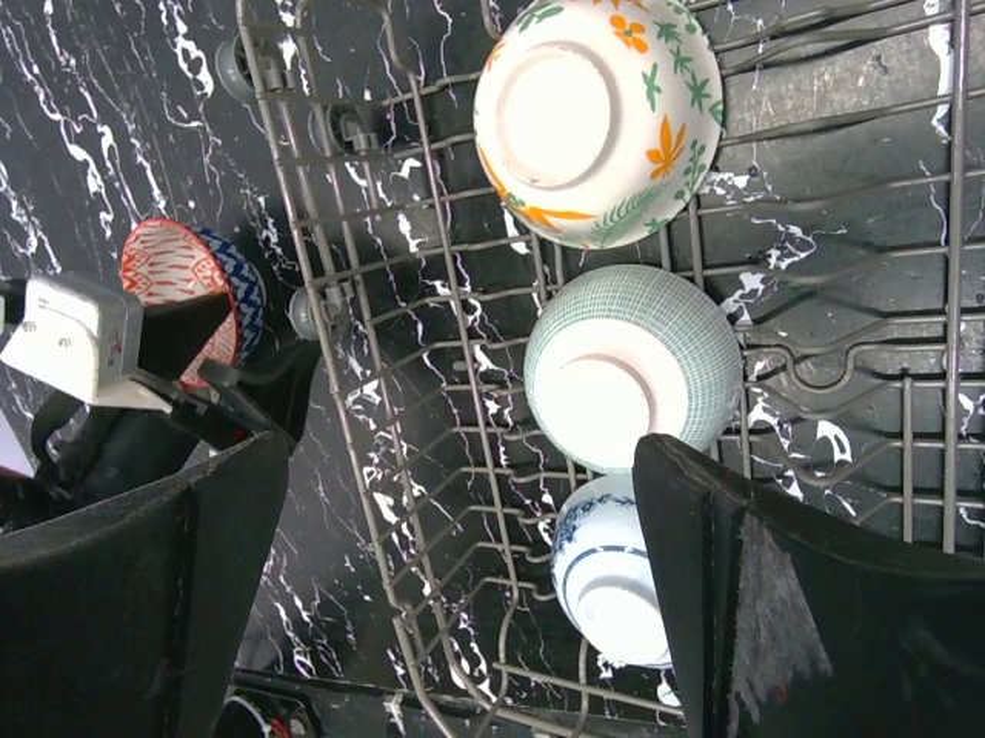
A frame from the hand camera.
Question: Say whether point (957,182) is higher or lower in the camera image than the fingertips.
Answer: higher

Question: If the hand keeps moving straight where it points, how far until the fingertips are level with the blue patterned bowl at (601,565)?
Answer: 1.5 in

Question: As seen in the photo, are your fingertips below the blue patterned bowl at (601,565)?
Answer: no

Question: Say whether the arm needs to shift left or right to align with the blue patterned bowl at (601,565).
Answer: right

